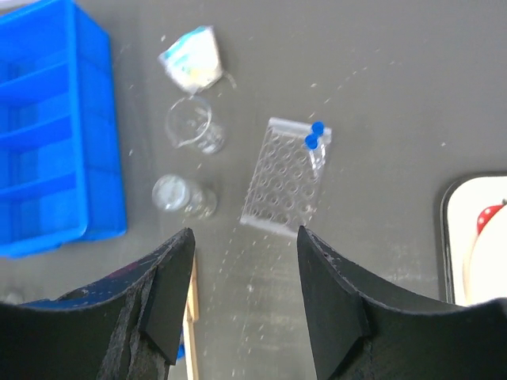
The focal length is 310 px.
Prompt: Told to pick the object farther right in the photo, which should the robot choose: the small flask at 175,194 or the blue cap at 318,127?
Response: the blue cap

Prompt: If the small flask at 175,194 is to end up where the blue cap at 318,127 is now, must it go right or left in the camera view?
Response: right

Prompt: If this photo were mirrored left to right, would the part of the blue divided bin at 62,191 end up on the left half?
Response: no

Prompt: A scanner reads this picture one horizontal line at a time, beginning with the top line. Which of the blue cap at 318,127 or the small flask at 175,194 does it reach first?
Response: the blue cap

